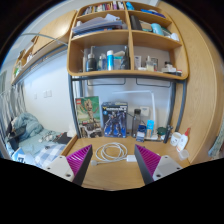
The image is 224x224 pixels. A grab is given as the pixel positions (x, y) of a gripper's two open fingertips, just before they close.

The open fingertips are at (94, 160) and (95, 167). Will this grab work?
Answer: Yes

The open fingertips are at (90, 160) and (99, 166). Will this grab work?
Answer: Yes

